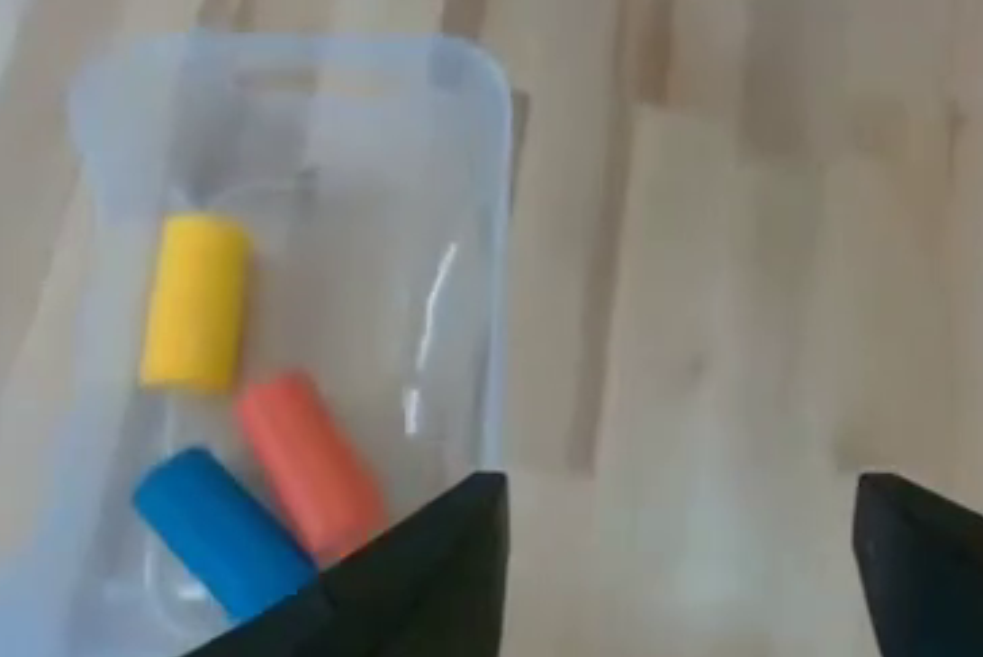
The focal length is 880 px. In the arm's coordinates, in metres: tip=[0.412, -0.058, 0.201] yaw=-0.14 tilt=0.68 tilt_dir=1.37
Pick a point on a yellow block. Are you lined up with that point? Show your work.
Yellow block: pixel (206, 241)
Spot straight below the gripper: (613, 603)
Error right in the image ≈ -0.140 m
Error up in the image ≈ 0.118 m
Image right, in the arm's axes = (cos(yaw), sin(yaw)) = (cos(-0.14), sin(-0.14)) = (0.990, -0.140)
Image up, in the arm's axes = (-sin(yaw), cos(yaw)) = (0.140, 0.990)
Move = error right × image right + error up × image up = -0.140 × (0.990, -0.140) + 0.118 × (0.140, 0.990) = (-0.122, 0.136) m
Target = tip + move = (0.412, -0.058) + (-0.122, 0.136) = (0.290, 0.078) m
Distance to move = √((-0.122)² + 0.136²) = 0.183 m
Lined up (within 0.02 m)? 0.183 ≥ 0.02, so no
